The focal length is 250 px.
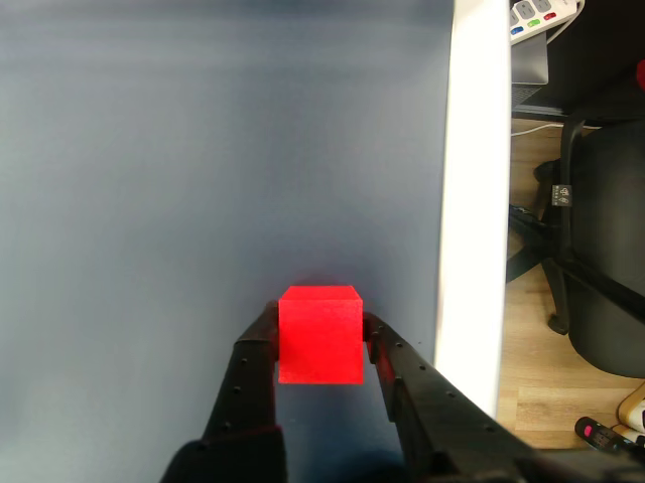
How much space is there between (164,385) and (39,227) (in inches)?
5.15

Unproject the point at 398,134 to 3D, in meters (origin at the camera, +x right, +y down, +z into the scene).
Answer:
(0.053, -0.069, 0.159)

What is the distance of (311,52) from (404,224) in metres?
0.127

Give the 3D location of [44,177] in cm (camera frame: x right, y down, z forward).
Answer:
(-17.7, -4.2, 15.9)

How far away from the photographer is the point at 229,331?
0.514ft

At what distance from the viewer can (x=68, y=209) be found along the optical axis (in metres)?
0.159

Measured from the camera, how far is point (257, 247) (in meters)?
0.158

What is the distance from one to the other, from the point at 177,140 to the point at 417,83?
159 mm

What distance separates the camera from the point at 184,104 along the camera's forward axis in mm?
159

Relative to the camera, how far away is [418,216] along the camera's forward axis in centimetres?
15.8

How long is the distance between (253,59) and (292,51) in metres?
0.026

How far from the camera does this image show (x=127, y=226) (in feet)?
0.519

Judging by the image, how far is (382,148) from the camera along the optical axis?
0.521 feet

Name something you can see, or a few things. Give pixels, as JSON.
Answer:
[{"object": "cube", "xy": [319, 335]}]

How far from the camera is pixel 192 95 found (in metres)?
0.160
